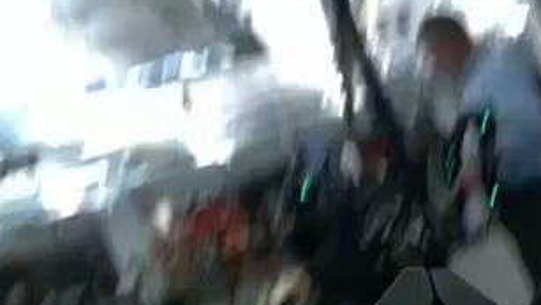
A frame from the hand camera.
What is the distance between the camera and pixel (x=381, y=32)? 11.8 feet
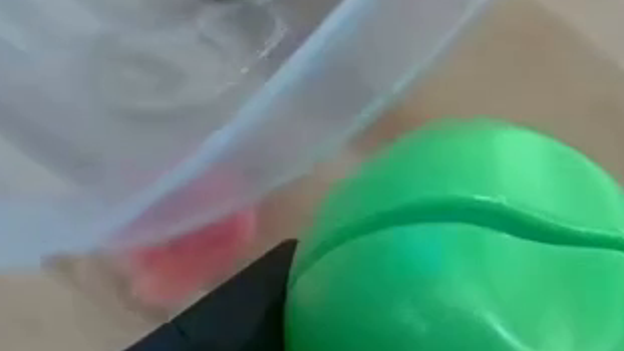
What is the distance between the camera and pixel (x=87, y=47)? 0.5 feet
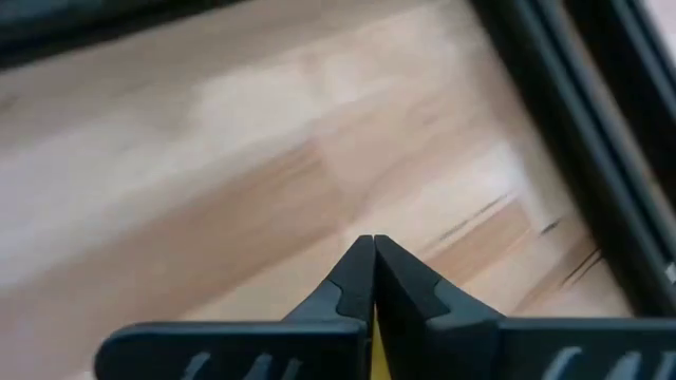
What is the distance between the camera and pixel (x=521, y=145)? 0.5 feet
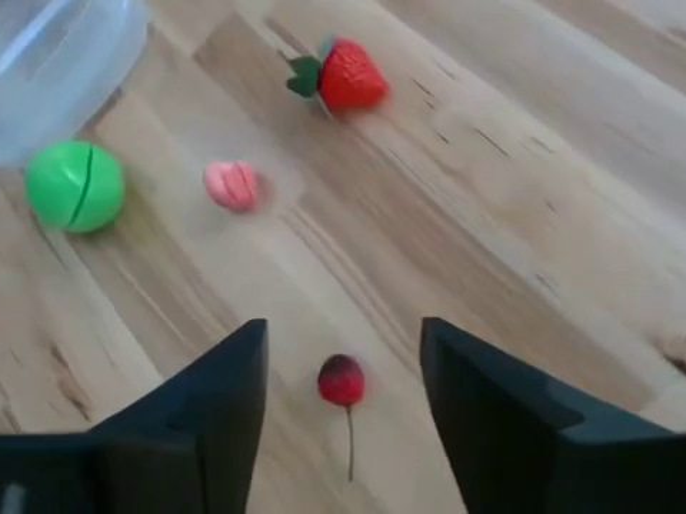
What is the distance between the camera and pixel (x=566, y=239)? 0.7 feet
